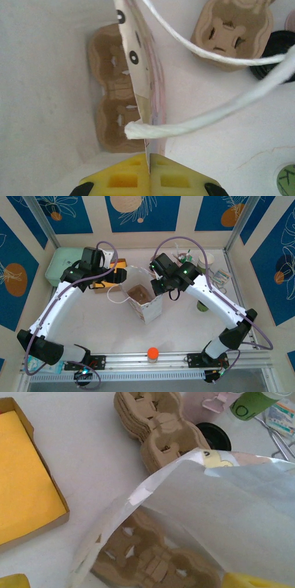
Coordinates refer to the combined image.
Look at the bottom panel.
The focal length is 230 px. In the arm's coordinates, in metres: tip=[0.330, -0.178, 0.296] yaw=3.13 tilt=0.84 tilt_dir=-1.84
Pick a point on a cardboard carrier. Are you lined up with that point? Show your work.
Cardboard carrier: pixel (153, 573)
Spot straight below the gripper: (75, 585)
Offset right in the picture ≈ 0.111 m
Offset up in the picture ≈ 0.015 m
Picture right, in the arm's axes = (cos(yaw), sin(yaw)) = (cos(3.13), sin(3.13)) = (-1.000, 0.012)
Picture up, in the arm's axes = (-sin(yaw), cos(yaw)) = (-0.012, -1.000)
Move = offset right · picture right + offset up · picture up = 0.111 · (-1.000, 0.012) + 0.015 · (-0.012, -1.000) = (-0.111, -0.014) m
Target = tip + move = (0.330, -0.178) + (-0.111, -0.014) = (0.219, -0.192) m
Distance to move = √((-0.111)² + (-0.014)²) = 0.112 m
Lined up (within 0.02 m)? 0.112 ≥ 0.02, so no
